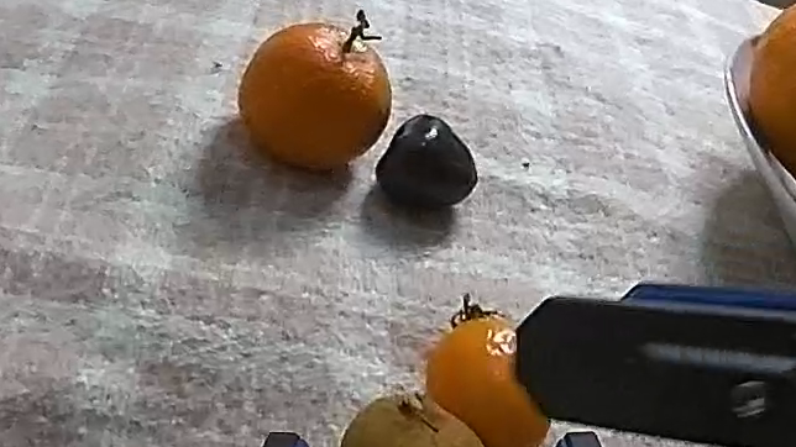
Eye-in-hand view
Operator: Cutting away the image from the top down, is the loose mandarin @ [315, 95] gone before the dark plum-like fruit @ [427, 167]?
Robot: Yes.
Operator: Scanning the photo from top to bottom, which of the loose mandarin @ [315, 95] or the dark plum-like fruit @ [427, 167] would you reach first?
Robot: The loose mandarin.
